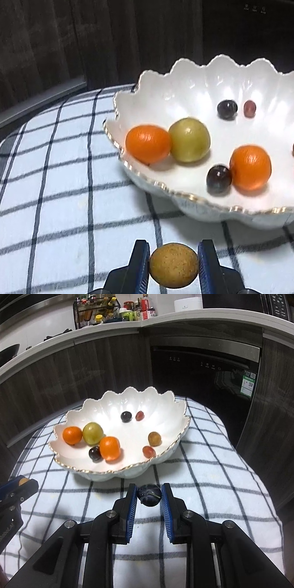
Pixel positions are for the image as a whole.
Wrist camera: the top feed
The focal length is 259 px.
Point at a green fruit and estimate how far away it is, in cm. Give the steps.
Pixel: (188, 141)
Opposite edges: (187, 117), (193, 164)
Size in pixels = √((193 − 187)² + (164 − 117)²) = 47 px
Actual size ≈ 5.0 cm
Depth = focal length × actual size ÷ size in pixels = 259 × 5.0 ÷ 47 = 27.6 cm
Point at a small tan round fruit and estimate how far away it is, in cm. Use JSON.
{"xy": [173, 266], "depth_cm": 10.9}
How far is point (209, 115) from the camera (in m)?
0.35
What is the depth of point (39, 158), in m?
0.31
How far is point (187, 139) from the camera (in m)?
0.26
